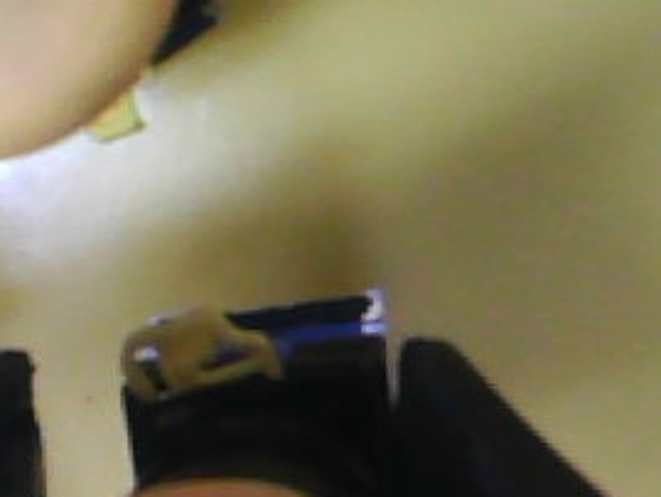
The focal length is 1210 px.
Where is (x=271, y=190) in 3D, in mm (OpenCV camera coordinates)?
(-9, -8, 180)

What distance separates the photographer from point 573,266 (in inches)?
7.22

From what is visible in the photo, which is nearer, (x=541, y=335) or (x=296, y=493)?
(x=296, y=493)

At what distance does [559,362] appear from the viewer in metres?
0.18

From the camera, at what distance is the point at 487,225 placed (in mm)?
182

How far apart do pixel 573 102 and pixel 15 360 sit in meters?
0.10

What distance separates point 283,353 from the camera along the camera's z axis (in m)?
0.12

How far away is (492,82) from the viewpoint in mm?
179

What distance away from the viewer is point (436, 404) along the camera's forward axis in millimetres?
102

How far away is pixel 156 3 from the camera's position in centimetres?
10.4

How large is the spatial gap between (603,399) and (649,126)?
41 mm

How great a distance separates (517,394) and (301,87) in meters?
0.06

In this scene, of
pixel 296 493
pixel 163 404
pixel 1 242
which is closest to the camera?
pixel 296 493

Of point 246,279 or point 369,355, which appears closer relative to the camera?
point 369,355

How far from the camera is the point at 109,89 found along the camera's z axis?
0.343 feet

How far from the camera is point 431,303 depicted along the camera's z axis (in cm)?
18.3

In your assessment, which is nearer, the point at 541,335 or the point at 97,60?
the point at 97,60

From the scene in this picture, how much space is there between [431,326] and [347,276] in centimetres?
1.4

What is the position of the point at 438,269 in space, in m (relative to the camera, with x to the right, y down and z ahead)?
(0.016, 0.003, 0.183)

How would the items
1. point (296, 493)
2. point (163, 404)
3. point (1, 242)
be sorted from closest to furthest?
1. point (296, 493)
2. point (163, 404)
3. point (1, 242)

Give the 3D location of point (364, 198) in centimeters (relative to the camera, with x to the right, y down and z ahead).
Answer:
(0.5, -0.7, 18.0)

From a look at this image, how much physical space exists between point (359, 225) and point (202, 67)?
3.3 centimetres

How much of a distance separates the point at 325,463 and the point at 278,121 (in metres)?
0.07
